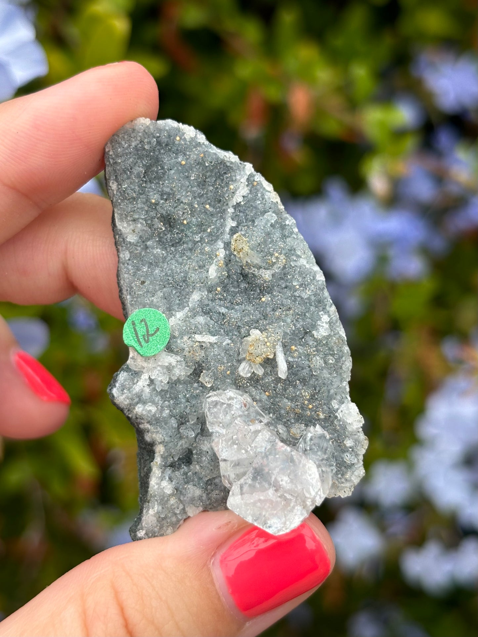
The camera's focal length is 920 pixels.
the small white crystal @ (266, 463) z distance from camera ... 137 millimetres
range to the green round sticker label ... 142 millimetres
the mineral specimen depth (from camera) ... 144 millimetres
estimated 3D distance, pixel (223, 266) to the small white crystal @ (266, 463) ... 31 millimetres
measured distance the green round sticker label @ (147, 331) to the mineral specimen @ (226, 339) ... 12 millimetres
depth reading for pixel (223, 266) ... 144 millimetres
